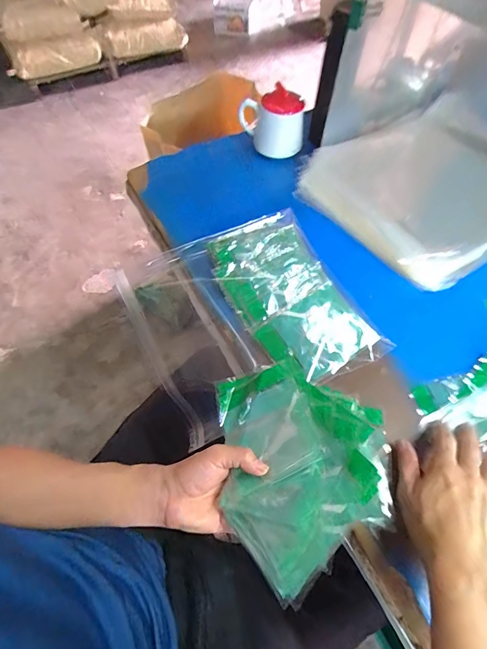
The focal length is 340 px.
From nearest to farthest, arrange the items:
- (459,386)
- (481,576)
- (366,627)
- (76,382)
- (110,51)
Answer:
(481,576)
(459,386)
(366,627)
(76,382)
(110,51)

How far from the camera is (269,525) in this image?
1.102 ft

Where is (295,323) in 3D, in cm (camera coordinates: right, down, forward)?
(7.3, -0.1, 47.4)

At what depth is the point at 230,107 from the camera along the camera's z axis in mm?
962

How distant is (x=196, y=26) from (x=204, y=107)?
1.625 meters

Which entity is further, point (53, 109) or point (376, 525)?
point (53, 109)

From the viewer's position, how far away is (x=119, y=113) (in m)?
1.842

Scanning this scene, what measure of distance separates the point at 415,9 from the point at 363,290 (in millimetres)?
591

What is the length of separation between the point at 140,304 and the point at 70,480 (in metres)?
1.044

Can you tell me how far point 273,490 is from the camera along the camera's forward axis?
35.0 cm

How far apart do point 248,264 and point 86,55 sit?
1794 millimetres

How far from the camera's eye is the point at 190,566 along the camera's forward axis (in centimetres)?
45.7

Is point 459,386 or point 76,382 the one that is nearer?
point 459,386

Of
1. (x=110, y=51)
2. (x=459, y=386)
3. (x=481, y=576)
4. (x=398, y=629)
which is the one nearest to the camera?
(x=481, y=576)

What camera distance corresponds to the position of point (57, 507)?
348 millimetres

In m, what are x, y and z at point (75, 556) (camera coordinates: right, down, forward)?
(-0.164, 0.227, 0.332)

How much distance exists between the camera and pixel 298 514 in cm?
32.9

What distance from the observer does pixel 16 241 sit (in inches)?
59.61

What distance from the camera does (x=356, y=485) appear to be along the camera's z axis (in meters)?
0.330

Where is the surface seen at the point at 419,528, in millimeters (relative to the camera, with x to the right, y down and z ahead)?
(170, 197, 328)

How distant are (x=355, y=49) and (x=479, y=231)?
66.1cm

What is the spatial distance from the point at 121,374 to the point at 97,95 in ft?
5.469

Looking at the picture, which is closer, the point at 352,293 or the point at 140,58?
the point at 352,293
